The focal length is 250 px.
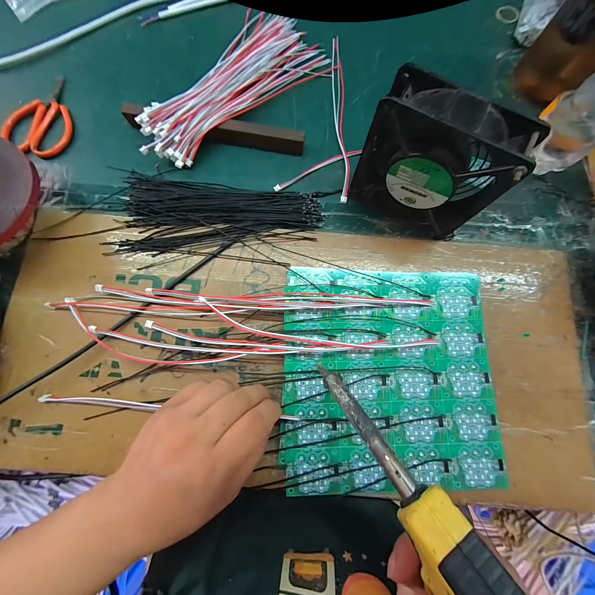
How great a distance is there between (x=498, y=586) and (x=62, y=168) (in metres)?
0.51

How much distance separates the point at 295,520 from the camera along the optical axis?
0.25 meters

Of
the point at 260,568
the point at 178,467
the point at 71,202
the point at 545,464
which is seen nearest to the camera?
the point at 178,467

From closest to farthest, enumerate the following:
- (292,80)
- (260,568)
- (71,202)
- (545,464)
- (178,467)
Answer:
(178,467), (260,568), (545,464), (71,202), (292,80)

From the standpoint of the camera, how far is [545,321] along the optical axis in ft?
0.89

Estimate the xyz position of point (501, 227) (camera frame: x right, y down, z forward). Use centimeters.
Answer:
(23.8, -8.2, 29.4)

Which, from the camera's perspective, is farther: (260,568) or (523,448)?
(523,448)

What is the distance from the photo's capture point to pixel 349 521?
9.99 inches

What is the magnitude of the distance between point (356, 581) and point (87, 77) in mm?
620

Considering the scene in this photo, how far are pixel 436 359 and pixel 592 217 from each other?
0.27 meters

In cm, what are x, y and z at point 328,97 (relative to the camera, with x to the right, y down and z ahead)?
(4.0, -26.1, 32.7)

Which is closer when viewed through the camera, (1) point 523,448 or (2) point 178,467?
(2) point 178,467

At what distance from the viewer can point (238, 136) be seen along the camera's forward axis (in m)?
0.30

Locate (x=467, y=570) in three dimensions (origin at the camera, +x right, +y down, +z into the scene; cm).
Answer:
(8.0, 12.9, 11.8)

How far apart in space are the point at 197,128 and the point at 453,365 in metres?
0.38

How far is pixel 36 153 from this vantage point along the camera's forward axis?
30.0 cm

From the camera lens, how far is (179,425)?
0.17 metres

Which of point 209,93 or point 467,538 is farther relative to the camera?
point 209,93

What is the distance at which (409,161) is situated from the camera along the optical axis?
0.22 m

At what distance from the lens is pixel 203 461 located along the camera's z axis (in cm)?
15.9

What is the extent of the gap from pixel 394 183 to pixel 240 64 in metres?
0.27

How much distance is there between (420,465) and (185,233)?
33.0cm

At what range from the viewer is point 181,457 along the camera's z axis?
0.16m
